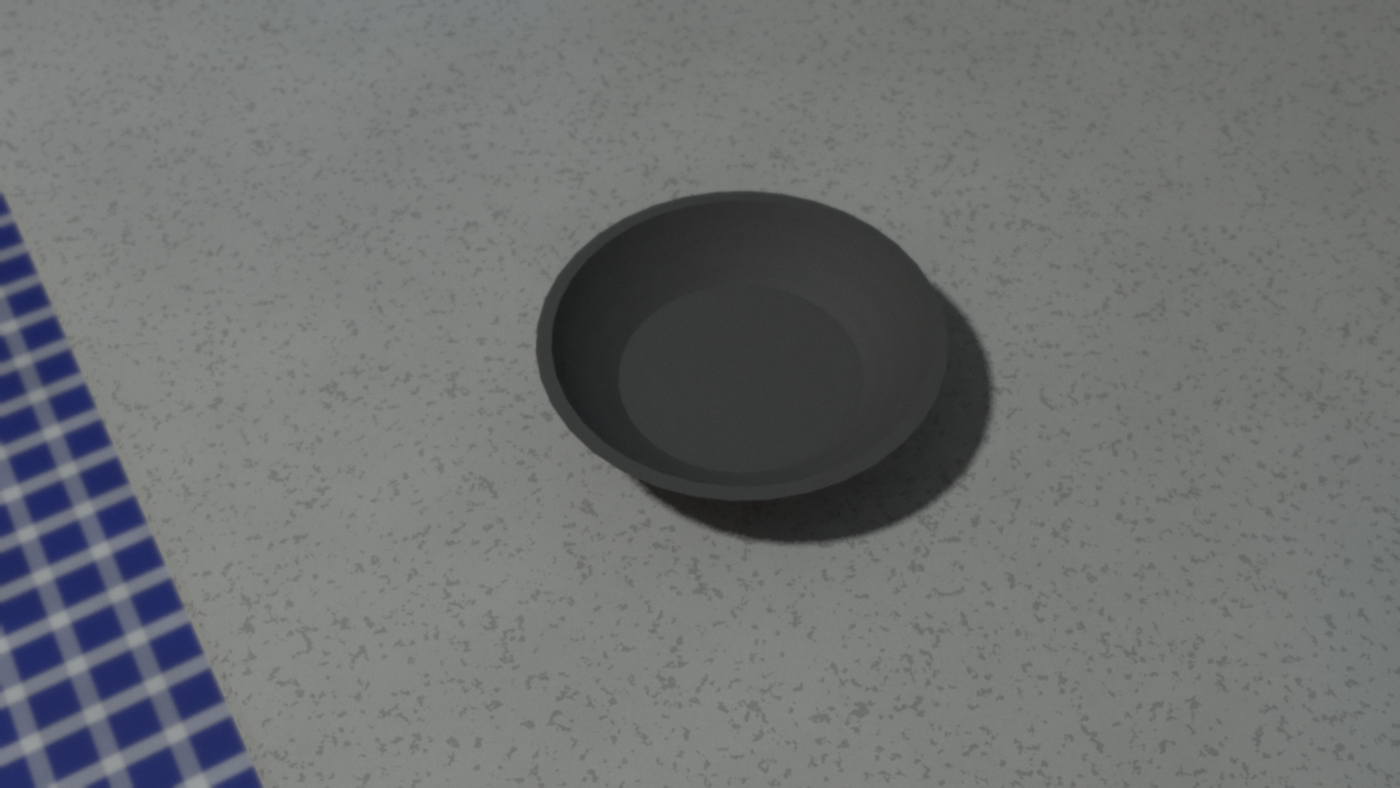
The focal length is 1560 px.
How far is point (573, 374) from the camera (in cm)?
30.0
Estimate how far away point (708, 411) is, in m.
0.303
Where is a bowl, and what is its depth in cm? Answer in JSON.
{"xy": [741, 345], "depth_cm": 31.4}
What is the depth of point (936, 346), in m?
0.296
